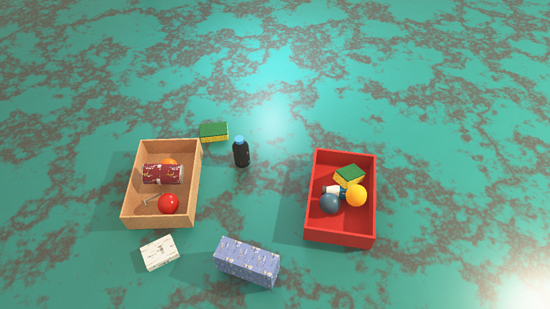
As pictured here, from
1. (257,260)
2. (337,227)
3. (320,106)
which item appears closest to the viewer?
(257,260)

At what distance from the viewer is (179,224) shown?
3.538 feet

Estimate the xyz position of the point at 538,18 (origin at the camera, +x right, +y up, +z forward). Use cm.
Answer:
(132.0, 68.1, 178.3)

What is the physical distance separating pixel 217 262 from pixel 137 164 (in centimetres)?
44.8

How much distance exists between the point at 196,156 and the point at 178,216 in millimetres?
226

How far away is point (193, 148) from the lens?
49.50 inches

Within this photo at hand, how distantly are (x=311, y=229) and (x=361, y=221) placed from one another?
18.9 centimetres

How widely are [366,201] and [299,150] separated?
0.297m

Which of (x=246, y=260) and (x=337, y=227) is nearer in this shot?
(x=246, y=260)

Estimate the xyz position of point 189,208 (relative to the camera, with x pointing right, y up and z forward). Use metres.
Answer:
(-0.253, -0.161, 1.055)

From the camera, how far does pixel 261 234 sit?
1078 millimetres

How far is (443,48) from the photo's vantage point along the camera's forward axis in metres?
1.640

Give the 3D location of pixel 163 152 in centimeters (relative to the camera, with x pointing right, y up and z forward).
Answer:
(-39.6, 0.6, 127.4)

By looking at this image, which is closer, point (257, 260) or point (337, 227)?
point (257, 260)

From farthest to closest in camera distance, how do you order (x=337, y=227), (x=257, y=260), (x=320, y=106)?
(x=320, y=106) > (x=337, y=227) > (x=257, y=260)

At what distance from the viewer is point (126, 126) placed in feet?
4.484

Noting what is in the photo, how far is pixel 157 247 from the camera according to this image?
1.031 metres

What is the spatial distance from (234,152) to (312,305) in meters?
0.529

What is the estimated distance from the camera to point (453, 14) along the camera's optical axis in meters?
1.817

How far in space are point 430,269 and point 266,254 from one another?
0.472 m

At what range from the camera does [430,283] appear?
976mm

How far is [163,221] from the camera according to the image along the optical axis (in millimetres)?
1063
